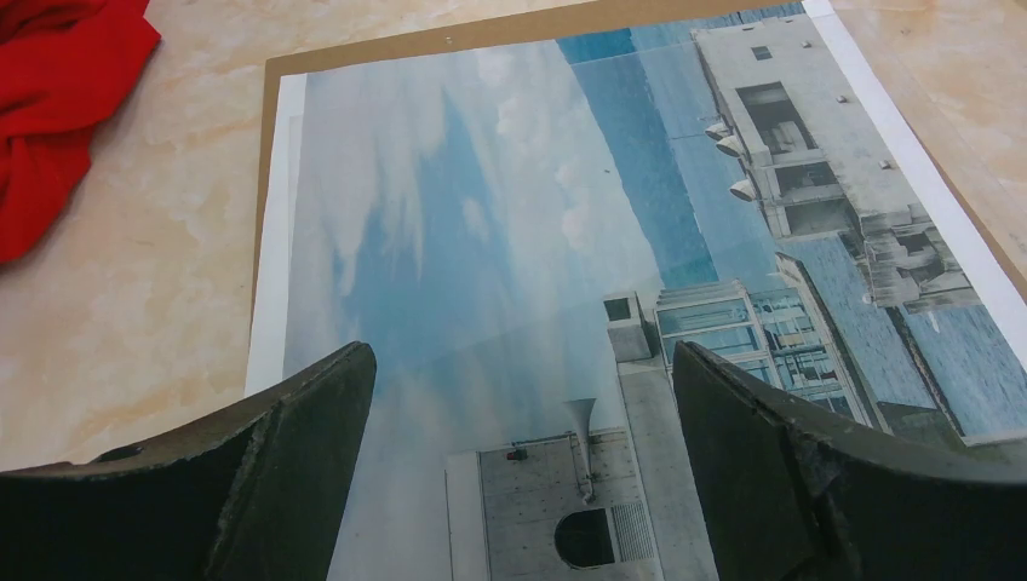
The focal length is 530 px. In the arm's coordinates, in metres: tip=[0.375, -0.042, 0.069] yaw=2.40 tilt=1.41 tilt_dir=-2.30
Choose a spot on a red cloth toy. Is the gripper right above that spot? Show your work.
Red cloth toy: pixel (49, 110)
Spot straight below the gripper: (532, 410)
Error right in the image ≈ -0.219 m
Error up in the image ≈ 0.131 m
Image right, in the arm's axes = (cos(yaw), sin(yaw)) = (cos(2.40), sin(2.40)) = (-0.737, 0.675)
Image up, in the arm's axes = (-sin(yaw), cos(yaw)) = (-0.675, -0.737)
Move = error right × image right + error up × image up = -0.219 × (-0.737, 0.675) + 0.131 × (-0.675, -0.737) = (0.073, -0.244) m
Goal = tip + move = (0.375, -0.042) + (0.073, -0.244) = (0.448, -0.286) m
Length of the move = √(0.073² + (-0.244)²) = 0.255 m
Lined up (within 0.02 m)? 0.255 ≥ 0.02, so no
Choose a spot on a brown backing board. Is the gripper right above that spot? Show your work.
Brown backing board: pixel (362, 51)
Spot straight below the gripper: (532, 410)
Error right in the image ≈ -0.094 m
Error up in the image ≈ 0.203 m
Image right, in the arm's axes = (cos(yaw), sin(yaw)) = (cos(2.40), sin(2.40)) = (-0.737, 0.675)
Image up, in the arm's axes = (-sin(yaw), cos(yaw)) = (-0.675, -0.737)
Move = error right × image right + error up × image up = -0.094 × (-0.737, 0.675) + 0.203 × (-0.675, -0.737) = (-0.068, -0.213) m
Goal = tip + move = (0.375, -0.042) + (-0.068, -0.213) = (0.307, -0.255) m
Length of the move = √((-0.068)² + (-0.213)²) = 0.224 m
Lined up (within 0.02 m)? 0.224 ≥ 0.02, so no
